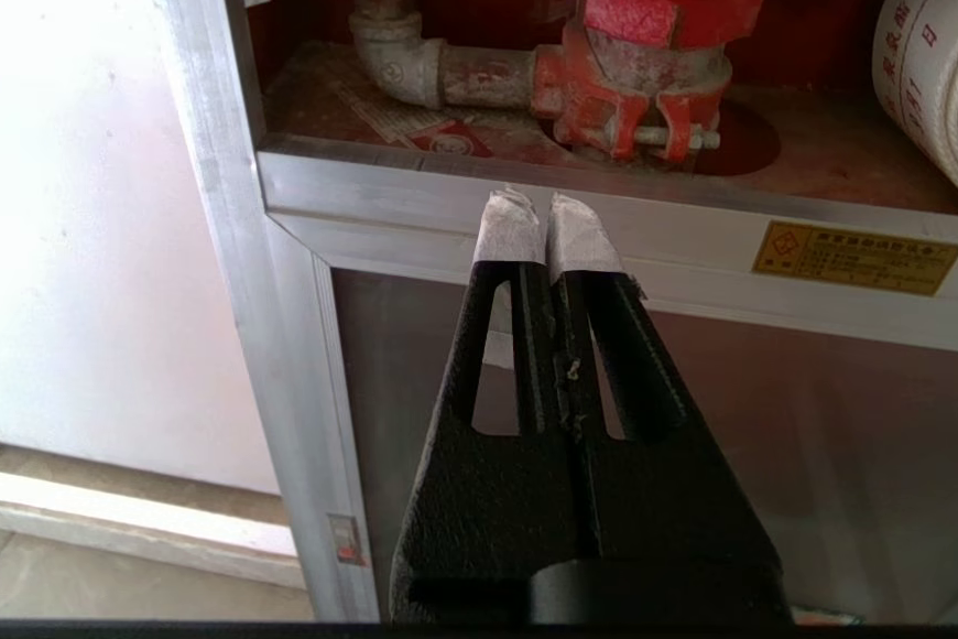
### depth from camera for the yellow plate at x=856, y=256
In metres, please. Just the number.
0.352

